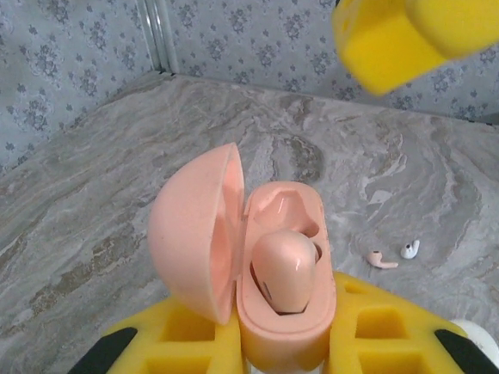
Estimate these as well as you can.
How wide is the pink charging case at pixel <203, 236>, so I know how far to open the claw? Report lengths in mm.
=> 41 mm, roughly.
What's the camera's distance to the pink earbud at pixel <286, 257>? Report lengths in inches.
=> Somewhere near 2.4 in.
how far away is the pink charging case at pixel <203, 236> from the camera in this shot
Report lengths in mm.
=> 55 mm from the camera.
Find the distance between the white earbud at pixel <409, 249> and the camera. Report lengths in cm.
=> The camera is 36.0 cm from the white earbud at pixel <409, 249>.
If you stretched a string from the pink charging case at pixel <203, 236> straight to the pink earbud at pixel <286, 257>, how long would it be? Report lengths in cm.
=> Estimated: 1.6 cm.
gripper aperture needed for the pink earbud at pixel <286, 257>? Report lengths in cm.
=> I'd estimate 1.2 cm.
